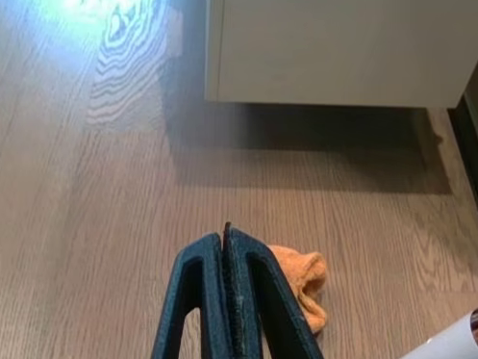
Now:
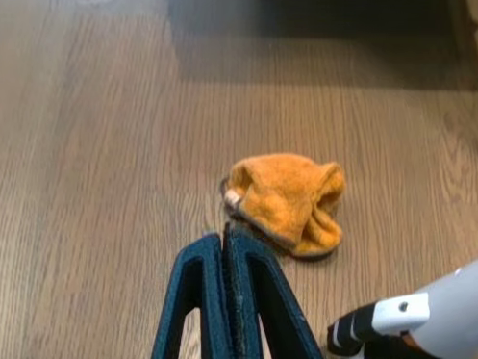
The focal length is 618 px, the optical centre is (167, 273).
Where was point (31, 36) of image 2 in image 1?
[44, 148]
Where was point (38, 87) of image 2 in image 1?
[50, 191]
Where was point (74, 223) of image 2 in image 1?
[80, 309]
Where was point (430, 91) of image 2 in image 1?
[401, 195]
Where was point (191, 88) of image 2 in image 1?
[187, 192]
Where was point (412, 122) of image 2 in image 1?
[386, 221]
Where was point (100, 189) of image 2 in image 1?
[104, 278]
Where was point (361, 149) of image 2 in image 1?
[341, 244]
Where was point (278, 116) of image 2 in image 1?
[265, 216]
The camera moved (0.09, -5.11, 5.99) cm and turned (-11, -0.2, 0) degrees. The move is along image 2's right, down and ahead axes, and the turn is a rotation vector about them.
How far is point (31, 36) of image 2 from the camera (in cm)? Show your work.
In image 1: (44, 148)
Lens distortion: small
Without the rotation = (44, 148) rotated by (11, 0.2, 0) degrees = (39, 18)
Parallax in y = 18 − 36 = -18 px
Pixels from centre = 18 − 273 = -255 px
Depth = (focal length × move down − pixels from centre × move ahead) / parallax = (618 × (-5.11) − (-255) × 5.99) / (-18) = (-3157.98 − (-1527.45)) / (-18) = -1630.53 / (-18) = 90.6 cm
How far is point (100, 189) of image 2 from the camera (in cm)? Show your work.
In image 1: (104, 278)
Lens distortion: small
Without the rotation = (104, 278) rotated by (11, 0.2, 0) degrees = (105, 158)
Parallax in y = 158 − 189 = -31 px
Pixels from centre = 158 − 273 = -115 px
Depth = (focal length × move down − pixels from centre × move ahead) / parallax = (618 × (-5.11) − (-115) × 5.99) / (-31) = (-3157.98 − (-688.85)) / (-31) = -2469.13 / (-31) = 79.6 cm
